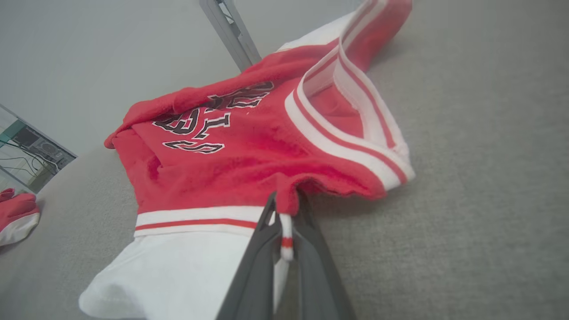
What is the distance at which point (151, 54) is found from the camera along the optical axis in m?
0.596

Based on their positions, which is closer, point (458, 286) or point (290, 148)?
point (458, 286)

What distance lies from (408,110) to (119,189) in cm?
27.9

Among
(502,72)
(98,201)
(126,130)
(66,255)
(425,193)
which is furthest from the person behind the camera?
(126,130)

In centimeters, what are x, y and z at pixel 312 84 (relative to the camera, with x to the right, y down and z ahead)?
(2.2, -7.1, 16.5)

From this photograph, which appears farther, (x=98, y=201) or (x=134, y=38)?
(x=134, y=38)

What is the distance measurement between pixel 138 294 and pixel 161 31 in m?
0.657

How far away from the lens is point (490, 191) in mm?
89

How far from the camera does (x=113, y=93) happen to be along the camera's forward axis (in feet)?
2.313

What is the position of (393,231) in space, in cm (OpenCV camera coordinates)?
(4.8, 2.4, 9.6)

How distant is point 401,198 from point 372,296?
46mm

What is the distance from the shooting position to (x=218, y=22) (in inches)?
20.73

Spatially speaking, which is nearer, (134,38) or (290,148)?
(290,148)

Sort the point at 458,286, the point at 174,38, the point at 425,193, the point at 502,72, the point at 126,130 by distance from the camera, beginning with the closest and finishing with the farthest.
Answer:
the point at 458,286
the point at 425,193
the point at 502,72
the point at 126,130
the point at 174,38

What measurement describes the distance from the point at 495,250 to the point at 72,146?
1.334 m

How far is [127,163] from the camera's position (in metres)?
0.231

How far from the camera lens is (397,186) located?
3.84 inches

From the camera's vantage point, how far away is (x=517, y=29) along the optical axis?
140 mm

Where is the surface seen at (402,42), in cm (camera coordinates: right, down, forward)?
(10.4, -11.7, 18.7)

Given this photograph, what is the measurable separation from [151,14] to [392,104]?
0.648 metres

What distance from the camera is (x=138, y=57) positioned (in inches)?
23.77

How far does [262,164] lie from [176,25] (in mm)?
599

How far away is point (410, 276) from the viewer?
8.5cm
